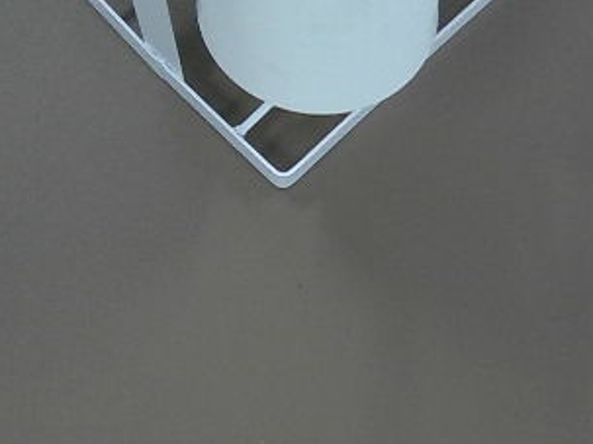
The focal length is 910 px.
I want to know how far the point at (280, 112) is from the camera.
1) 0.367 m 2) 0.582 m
1
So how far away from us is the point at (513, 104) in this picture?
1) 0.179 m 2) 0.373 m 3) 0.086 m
2
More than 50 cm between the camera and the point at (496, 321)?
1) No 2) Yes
1
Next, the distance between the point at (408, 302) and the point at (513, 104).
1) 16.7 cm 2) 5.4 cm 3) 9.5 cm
3
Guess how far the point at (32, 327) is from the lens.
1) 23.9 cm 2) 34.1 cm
2
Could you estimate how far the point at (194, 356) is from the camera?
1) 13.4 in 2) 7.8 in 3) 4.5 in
1
